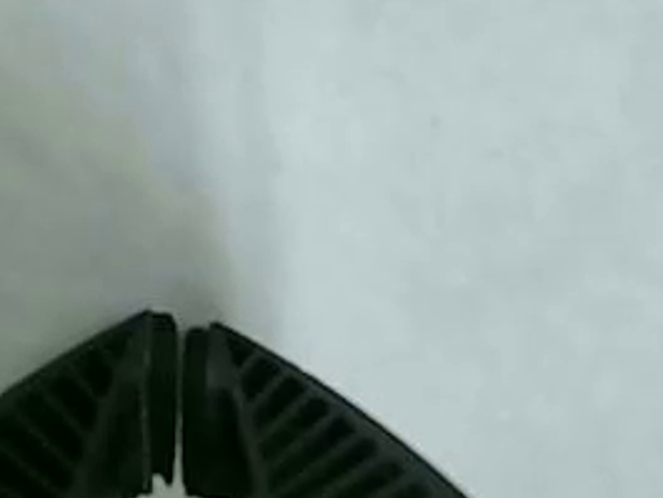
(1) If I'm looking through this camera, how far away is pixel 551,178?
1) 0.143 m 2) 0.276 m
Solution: 1
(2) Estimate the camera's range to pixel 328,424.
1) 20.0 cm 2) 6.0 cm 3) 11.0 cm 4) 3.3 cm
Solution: 3
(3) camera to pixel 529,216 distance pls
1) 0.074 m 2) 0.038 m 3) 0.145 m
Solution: 3
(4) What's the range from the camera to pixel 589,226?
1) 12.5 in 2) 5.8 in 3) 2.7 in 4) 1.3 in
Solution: 2
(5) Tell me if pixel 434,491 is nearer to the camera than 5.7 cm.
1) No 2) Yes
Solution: 1
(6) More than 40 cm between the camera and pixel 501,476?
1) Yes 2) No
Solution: 2
